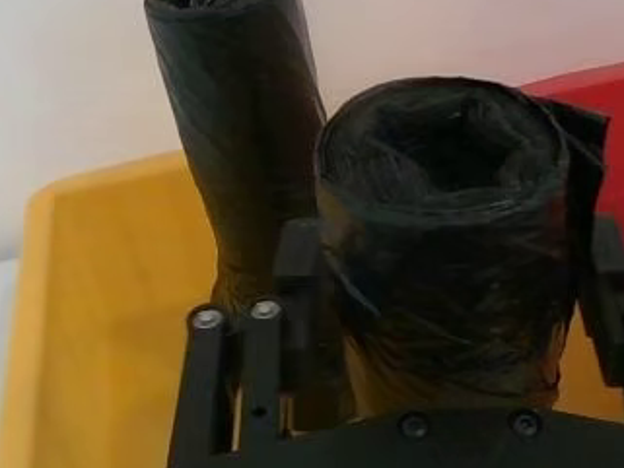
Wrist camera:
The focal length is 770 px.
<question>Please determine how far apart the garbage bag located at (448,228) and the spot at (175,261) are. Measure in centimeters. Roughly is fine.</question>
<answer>Roughly 25 centimeters.</answer>
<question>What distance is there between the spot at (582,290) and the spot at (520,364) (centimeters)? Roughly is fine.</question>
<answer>Just about 2 centimeters.</answer>
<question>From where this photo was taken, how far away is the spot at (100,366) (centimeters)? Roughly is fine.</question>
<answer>The camera is 32 centimeters from the spot at (100,366).</answer>
